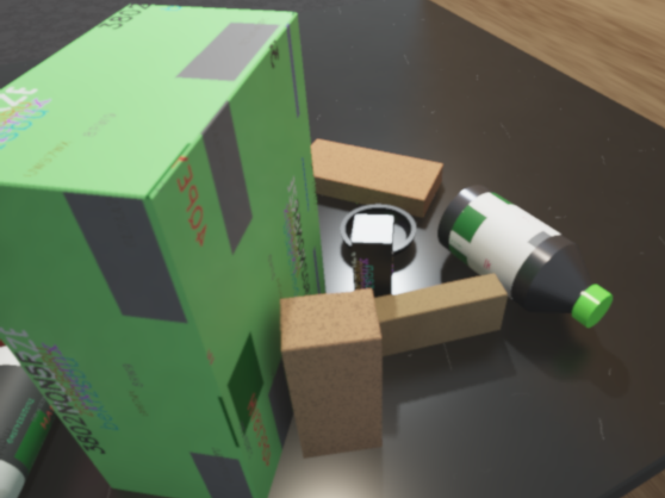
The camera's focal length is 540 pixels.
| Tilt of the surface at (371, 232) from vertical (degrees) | 90 |
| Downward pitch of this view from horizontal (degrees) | 42 |
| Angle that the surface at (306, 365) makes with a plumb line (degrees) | 0 |
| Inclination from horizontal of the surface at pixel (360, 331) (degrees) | 0 |
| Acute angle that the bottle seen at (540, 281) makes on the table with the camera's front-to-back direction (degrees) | 31 |
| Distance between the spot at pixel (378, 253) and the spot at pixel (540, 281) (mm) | 124 |
